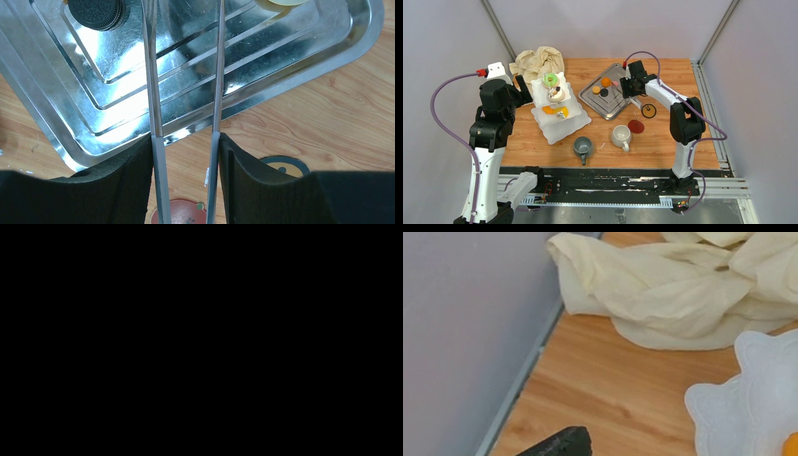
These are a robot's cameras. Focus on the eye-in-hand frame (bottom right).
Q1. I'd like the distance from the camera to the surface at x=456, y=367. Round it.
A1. Roughly 51 cm.

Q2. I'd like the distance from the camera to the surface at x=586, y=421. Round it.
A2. Roughly 53 cm.

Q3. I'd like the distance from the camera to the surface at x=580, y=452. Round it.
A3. Roughly 14 cm.

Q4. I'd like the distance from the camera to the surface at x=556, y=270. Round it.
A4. Roughly 61 cm.

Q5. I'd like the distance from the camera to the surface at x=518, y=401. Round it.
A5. Roughly 55 cm.

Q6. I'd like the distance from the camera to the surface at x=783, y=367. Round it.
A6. Roughly 34 cm.

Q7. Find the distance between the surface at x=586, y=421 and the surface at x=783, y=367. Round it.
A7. Roughly 24 cm.

